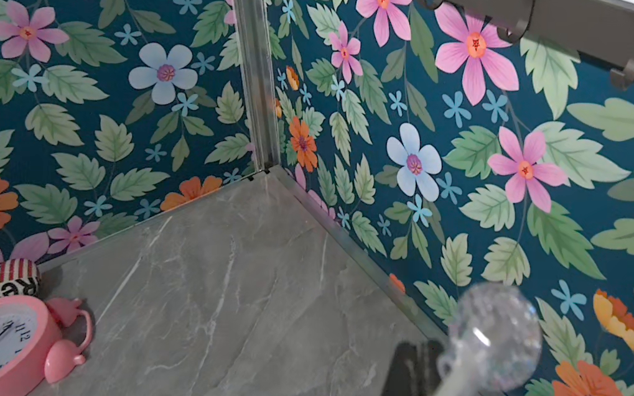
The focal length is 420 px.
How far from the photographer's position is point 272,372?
51.7 cm

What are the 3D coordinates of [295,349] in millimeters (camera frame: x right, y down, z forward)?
(-17, 159, 533)

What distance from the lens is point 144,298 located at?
60.5 centimetres

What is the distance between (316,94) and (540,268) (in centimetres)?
36.8

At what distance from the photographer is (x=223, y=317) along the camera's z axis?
57.5 cm

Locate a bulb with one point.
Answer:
(497, 336)

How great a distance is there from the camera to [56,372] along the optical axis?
53.5 centimetres

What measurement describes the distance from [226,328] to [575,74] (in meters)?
0.469

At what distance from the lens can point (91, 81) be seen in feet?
2.033

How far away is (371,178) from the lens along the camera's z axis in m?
0.551

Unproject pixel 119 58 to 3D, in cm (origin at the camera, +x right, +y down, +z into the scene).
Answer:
(-26.2, -18.4, 62.0)

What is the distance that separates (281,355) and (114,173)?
1.239 feet

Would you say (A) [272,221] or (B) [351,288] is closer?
(B) [351,288]

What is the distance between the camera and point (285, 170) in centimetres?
79.1

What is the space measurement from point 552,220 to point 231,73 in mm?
550

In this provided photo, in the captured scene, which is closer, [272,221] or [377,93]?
[377,93]

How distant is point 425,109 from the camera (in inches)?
16.36

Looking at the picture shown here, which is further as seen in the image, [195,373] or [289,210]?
[289,210]
